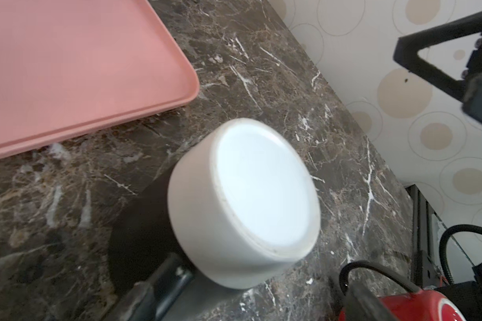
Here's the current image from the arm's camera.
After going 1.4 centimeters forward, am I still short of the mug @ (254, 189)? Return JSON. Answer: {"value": true}
